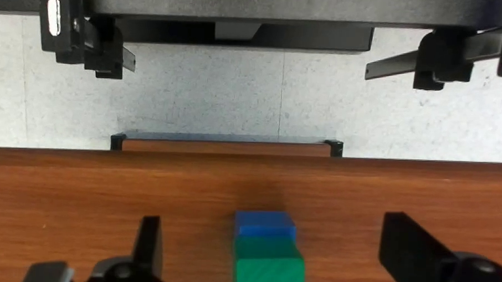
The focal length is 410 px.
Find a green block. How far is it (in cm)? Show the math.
Location: (269, 265)
Endpoints: (234, 278), (304, 278)
Size in the image = 304 - 234 = 70 px
Physical size ≈ 3.0 cm
Distance from the camera = focal length × physical size / size in the image = 410 × 3.0 / 70 = 17.6 cm
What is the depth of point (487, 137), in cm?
96.5
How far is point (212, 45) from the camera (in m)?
0.944
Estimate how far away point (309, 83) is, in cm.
96.5
